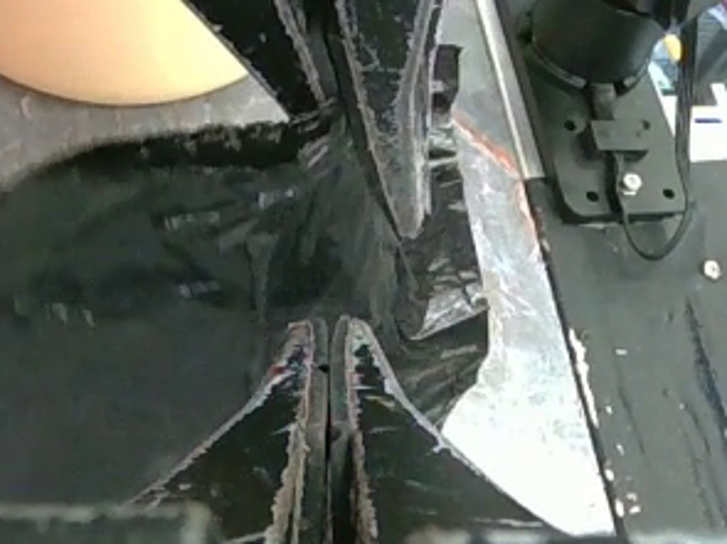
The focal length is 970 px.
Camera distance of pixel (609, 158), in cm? 46.3
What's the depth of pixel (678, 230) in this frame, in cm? 45.1
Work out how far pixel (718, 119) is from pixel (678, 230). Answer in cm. 8.9
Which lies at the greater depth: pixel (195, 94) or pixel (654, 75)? pixel (654, 75)
